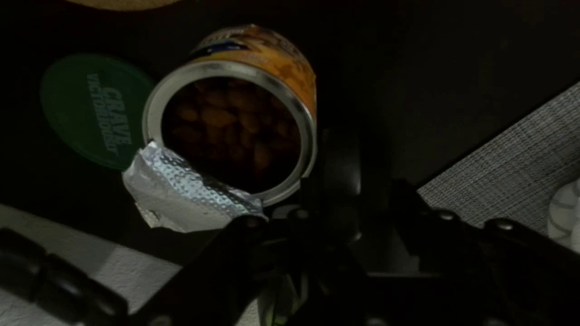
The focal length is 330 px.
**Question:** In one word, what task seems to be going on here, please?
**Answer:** Grasping

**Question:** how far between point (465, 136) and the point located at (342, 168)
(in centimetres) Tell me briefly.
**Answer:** Around 12.7cm.

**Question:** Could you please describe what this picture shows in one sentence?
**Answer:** A dimly lit, top-down view shows an open can of almonds with its foil seal peeled back, next to a green plastic lid on a dark surface, with a black gripper in the foreground.

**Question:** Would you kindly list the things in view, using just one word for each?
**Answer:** Can, nuts, foil, lid, gripper, mat

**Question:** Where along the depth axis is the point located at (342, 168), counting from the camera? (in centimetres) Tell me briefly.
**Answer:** Around 14.1cm.

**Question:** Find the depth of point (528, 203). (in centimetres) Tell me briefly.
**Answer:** Approximately 25.2cm.

